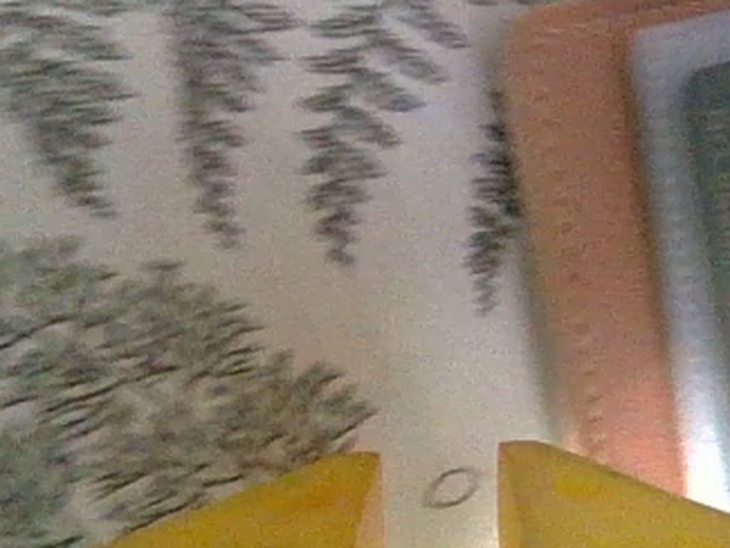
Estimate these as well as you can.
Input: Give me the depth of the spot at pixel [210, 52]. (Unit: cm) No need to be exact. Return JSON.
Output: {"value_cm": 9}
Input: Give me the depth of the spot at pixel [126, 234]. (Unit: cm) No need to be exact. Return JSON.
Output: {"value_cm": 9}
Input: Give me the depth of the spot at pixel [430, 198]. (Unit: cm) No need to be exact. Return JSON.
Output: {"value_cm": 10}
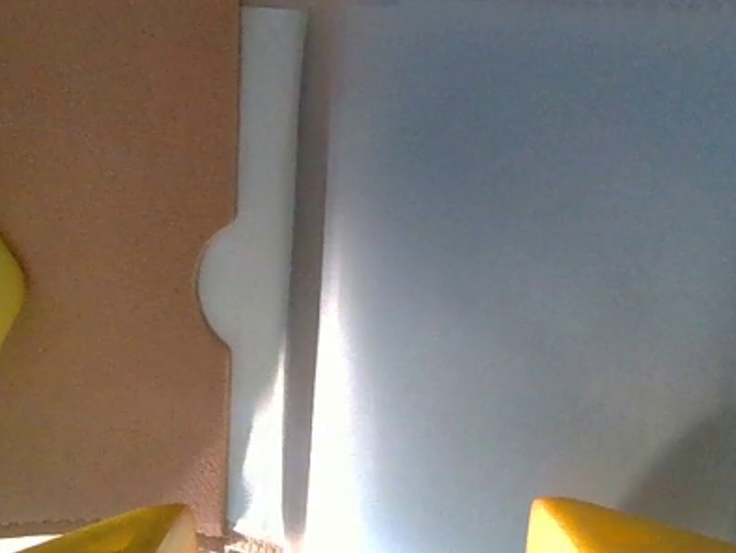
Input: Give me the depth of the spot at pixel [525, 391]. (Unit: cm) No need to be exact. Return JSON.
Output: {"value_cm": 10}
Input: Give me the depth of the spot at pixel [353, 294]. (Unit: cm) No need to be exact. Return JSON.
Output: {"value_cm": 11}
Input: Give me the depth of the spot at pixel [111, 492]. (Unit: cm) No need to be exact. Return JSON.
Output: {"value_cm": 13}
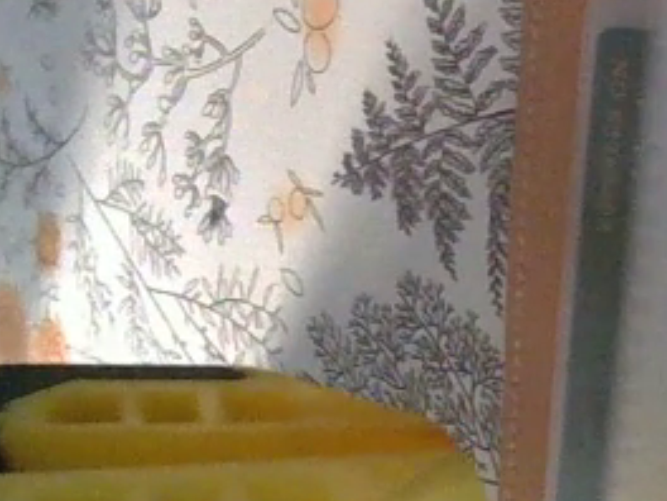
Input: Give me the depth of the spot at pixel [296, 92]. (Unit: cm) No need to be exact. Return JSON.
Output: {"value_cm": 22}
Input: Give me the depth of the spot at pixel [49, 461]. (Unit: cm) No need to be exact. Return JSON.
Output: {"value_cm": 13}
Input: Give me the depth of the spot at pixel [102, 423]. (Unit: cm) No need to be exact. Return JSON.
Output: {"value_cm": 14}
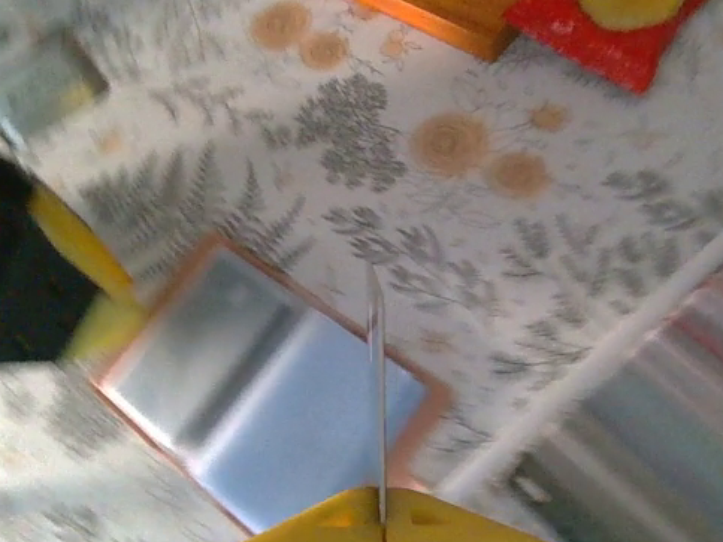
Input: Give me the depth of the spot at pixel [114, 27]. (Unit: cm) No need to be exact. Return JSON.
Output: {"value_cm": 41}
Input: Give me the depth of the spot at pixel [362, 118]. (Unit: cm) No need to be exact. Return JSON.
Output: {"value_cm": 34}
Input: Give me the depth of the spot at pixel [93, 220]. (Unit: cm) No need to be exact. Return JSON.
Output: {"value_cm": 35}
